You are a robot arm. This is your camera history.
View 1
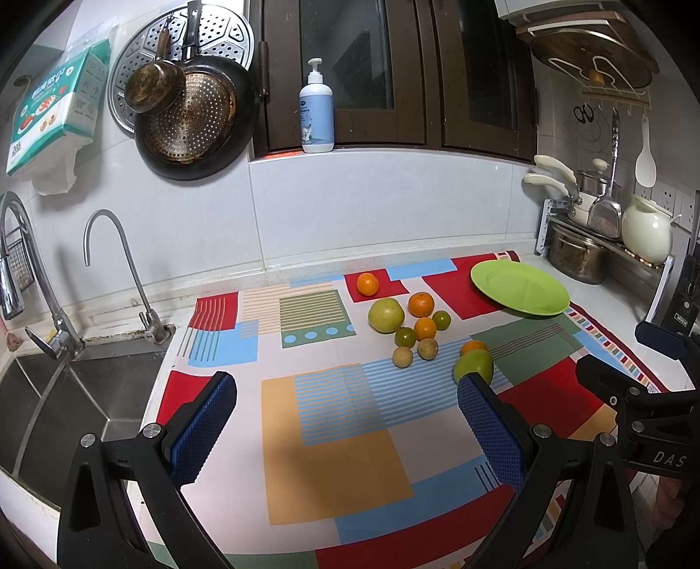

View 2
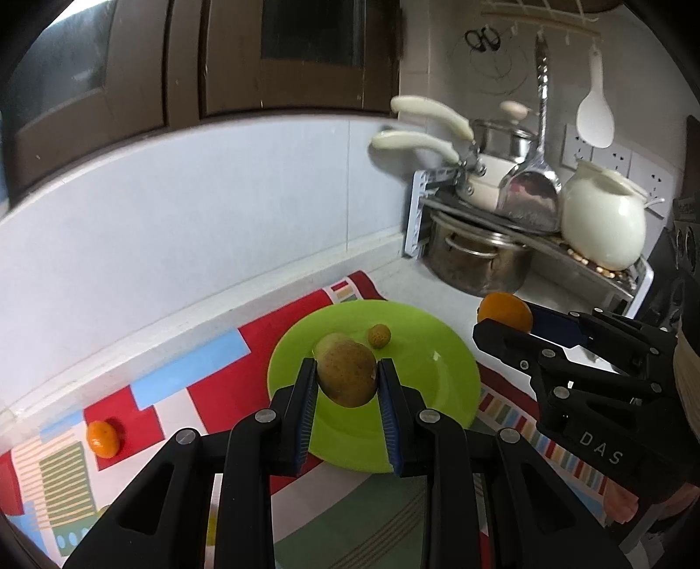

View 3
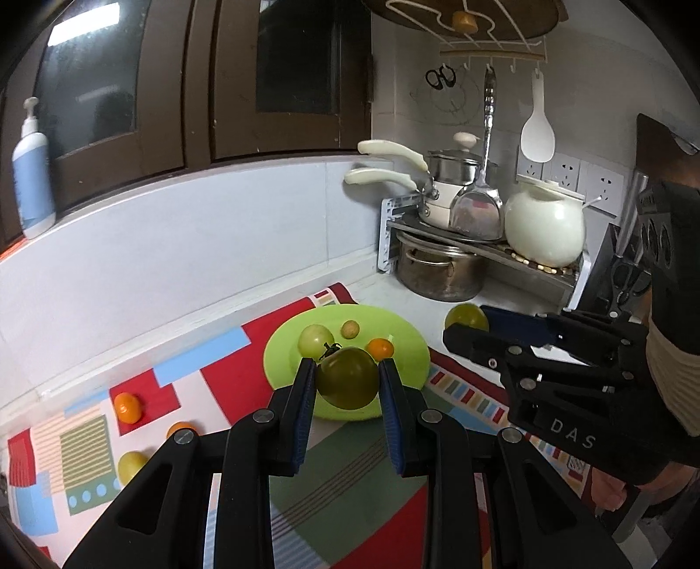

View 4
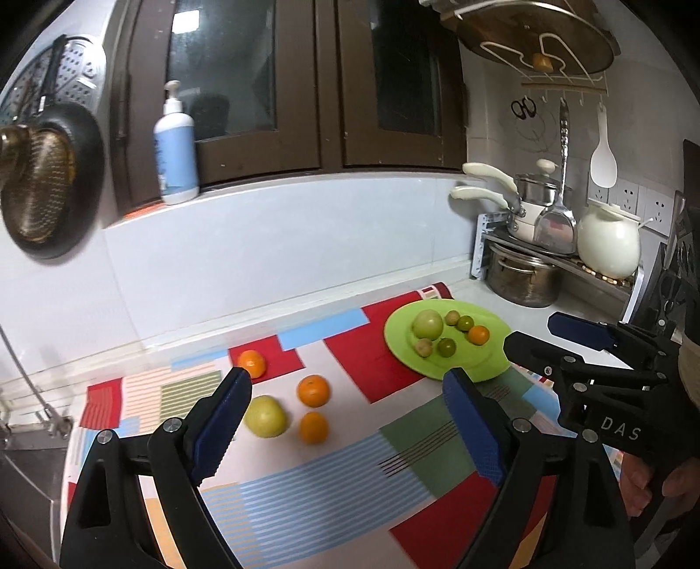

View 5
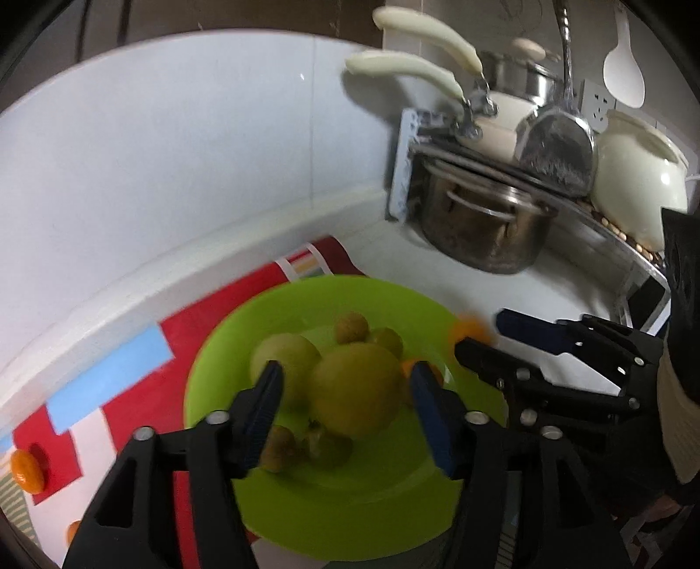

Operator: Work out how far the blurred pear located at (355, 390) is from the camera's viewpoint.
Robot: 13.4 centimetres.
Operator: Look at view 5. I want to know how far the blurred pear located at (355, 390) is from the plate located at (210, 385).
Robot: 10.2 centimetres.
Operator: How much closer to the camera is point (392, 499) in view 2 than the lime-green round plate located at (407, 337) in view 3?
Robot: 20.9 centimetres.
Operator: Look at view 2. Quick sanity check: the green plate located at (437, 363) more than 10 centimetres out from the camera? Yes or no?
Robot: Yes.
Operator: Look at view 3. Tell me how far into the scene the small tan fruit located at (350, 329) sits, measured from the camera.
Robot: 38.8 centimetres.
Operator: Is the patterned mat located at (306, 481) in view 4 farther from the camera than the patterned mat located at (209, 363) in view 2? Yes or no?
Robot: No.
